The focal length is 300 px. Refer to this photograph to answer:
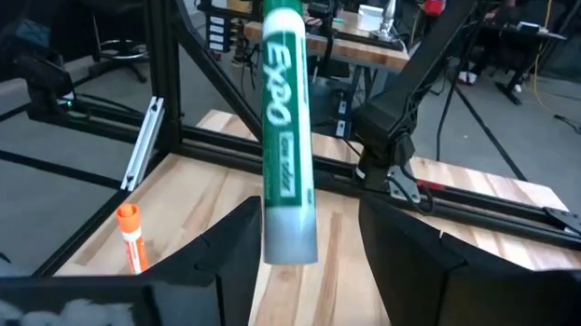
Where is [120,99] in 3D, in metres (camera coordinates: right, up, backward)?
(-1.311, 0.493, -2.315)

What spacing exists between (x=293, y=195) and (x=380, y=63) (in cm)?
136.5

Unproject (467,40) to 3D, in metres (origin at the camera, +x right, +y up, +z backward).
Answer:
(0.258, 0.178, -0.439)

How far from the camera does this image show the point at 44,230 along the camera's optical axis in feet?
4.139

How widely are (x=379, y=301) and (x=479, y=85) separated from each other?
4773 millimetres

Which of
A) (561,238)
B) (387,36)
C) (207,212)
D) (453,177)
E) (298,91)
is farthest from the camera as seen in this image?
(387,36)

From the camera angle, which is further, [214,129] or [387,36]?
[387,36]

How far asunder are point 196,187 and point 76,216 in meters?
1.199

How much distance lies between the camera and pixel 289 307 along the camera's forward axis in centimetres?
34.7

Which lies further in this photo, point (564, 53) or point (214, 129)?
point (564, 53)

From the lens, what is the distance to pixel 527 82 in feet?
14.235

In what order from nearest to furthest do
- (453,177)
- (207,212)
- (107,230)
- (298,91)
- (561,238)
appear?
(298,91) < (107,230) < (207,212) < (561,238) < (453,177)

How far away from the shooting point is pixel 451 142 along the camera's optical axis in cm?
269.2

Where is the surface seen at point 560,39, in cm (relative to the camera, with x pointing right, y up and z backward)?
(356.0, 163.1, -400.2)

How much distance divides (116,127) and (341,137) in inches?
56.78

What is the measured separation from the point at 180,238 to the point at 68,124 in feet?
1.133

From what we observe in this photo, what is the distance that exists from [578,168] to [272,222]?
3541 millimetres

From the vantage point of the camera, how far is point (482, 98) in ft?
12.446

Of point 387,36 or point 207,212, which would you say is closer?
point 207,212

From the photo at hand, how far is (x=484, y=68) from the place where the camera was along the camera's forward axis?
434.1 cm

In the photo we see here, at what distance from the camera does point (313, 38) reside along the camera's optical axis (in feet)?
4.328

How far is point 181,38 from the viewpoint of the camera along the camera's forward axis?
16.67 inches

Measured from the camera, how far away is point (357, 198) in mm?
523
